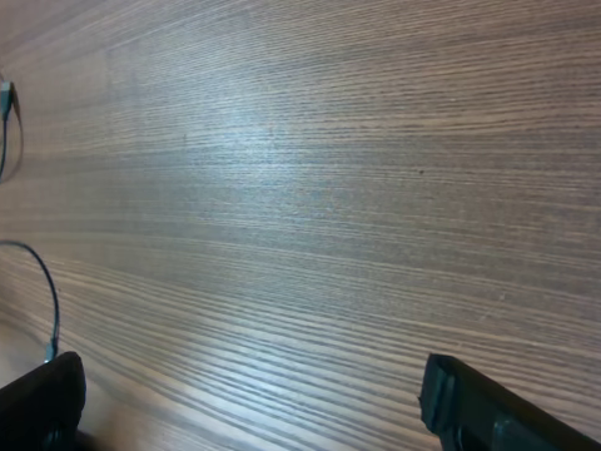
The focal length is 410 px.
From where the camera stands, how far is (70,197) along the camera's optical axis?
0.431m

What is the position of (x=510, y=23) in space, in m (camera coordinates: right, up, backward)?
(0.115, 0.111, -0.234)

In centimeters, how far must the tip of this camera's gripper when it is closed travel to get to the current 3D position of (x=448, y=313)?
19.8

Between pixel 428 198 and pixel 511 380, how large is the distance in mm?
117

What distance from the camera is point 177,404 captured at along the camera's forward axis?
0.383 metres

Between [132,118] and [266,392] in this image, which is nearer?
[266,392]

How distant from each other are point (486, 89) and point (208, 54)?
210 millimetres

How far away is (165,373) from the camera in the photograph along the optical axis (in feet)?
1.270

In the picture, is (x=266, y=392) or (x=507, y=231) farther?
(x=266, y=392)

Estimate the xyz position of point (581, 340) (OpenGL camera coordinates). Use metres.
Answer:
(0.151, -0.062, -0.234)

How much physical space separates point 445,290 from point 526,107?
0.114 metres

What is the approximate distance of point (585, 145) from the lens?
0.225 m

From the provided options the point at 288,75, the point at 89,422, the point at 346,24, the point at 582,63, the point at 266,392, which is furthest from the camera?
the point at 89,422

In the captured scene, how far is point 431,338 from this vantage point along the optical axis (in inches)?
10.60

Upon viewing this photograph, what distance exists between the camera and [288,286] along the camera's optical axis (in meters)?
0.314

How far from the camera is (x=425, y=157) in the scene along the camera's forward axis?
260mm

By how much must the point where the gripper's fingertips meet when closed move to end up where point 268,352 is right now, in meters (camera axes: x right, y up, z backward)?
(-0.017, -0.068, -0.234)

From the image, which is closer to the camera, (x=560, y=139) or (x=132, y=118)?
(x=560, y=139)

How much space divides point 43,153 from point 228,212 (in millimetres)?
280

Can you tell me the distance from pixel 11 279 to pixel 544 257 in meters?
0.594

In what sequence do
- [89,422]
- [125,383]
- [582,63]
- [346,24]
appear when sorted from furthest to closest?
[89,422] → [125,383] → [346,24] → [582,63]

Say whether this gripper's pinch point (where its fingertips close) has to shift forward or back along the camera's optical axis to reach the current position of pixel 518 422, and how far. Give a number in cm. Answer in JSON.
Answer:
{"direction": "back", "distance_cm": 2.7}

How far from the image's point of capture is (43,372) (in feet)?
0.241

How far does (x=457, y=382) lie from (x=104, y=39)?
1.415 ft

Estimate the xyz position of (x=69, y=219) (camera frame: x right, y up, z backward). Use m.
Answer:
(-0.262, 0.006, -0.436)

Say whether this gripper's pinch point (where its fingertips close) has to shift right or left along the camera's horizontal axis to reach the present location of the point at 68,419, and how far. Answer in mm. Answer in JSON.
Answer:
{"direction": "left", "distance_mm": 39}

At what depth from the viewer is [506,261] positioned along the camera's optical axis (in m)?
0.246
